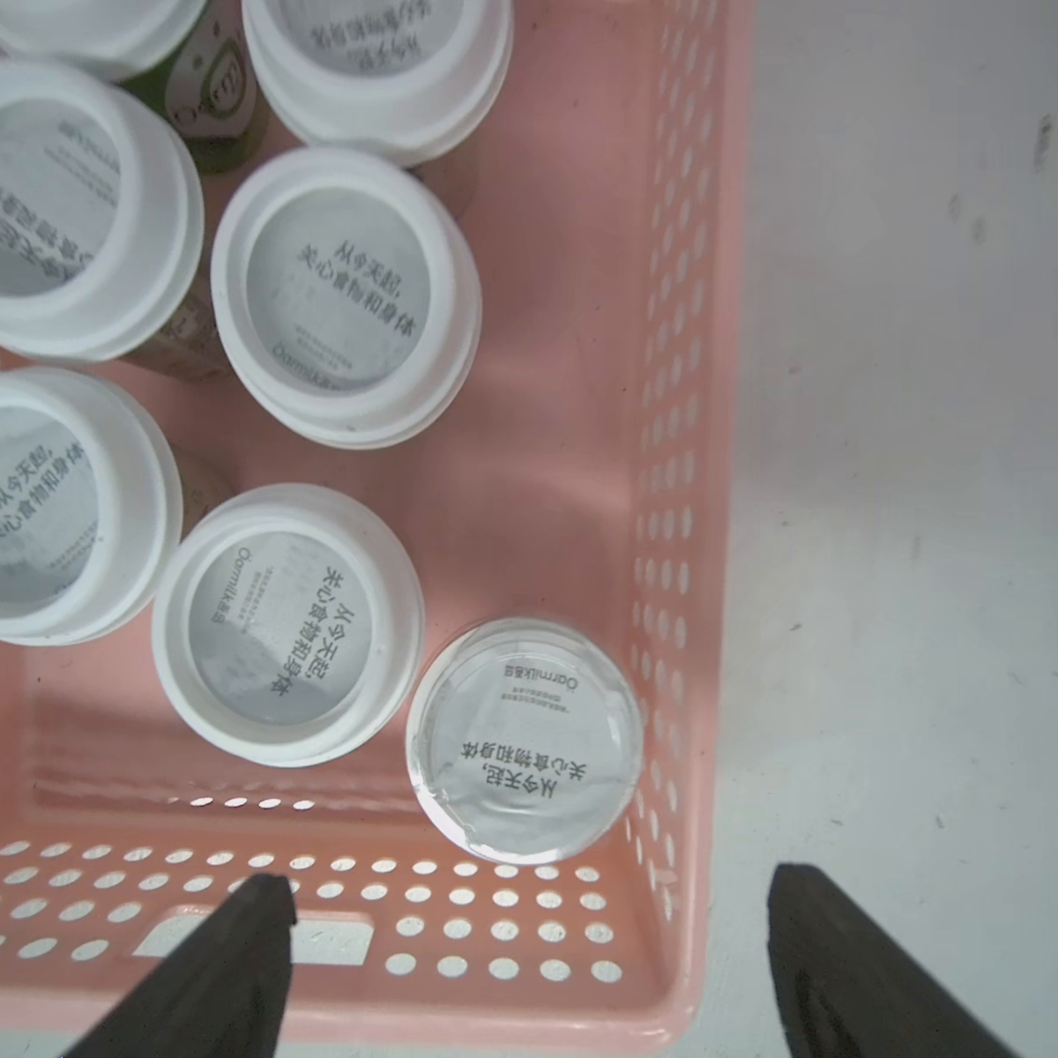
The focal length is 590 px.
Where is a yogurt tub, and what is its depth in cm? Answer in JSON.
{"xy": [287, 633], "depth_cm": 16.1}
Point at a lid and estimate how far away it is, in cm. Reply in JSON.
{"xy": [523, 714], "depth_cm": 17.2}
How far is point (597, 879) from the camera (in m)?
0.214
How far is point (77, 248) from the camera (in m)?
0.153
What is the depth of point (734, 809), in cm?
24.2
